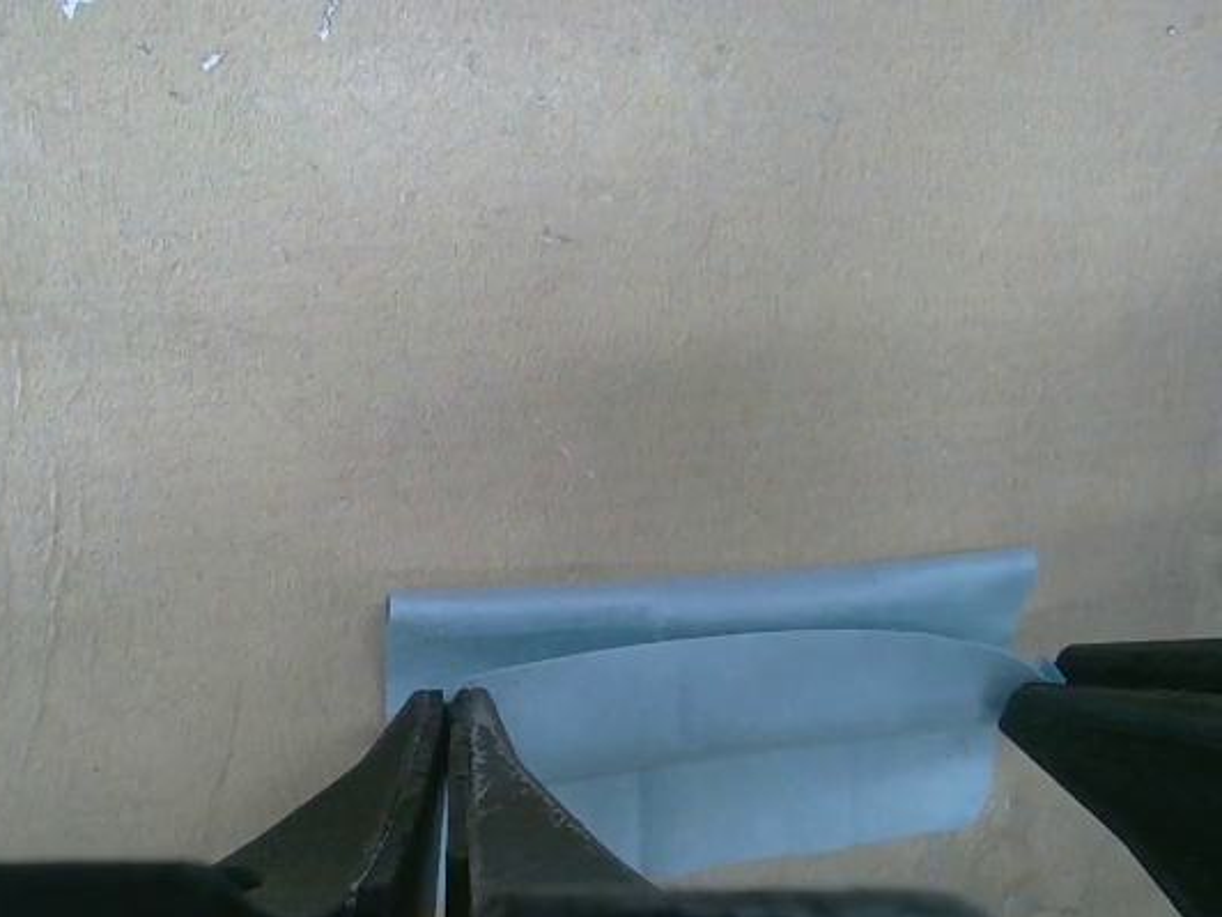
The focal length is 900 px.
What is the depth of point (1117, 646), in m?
0.164
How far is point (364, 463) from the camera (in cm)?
16.2
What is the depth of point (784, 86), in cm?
17.4
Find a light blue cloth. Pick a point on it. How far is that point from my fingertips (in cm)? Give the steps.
Where the fingertips would meet: at (448, 710), depth ≈ 14.8 cm
Light blue cloth: at (740, 718), depth ≈ 17.9 cm
Forward = object depth - fingertip depth = 17.9 - 14.8 = 3.1 cm
Right of the fingertips ≈ 5.7 cm
Down from the fingertips ≈ 0.7 cm
Total distance = √(forward² + right² + down²) = √(3.1² + 5.7² + 0.7²) = 6.5 cm
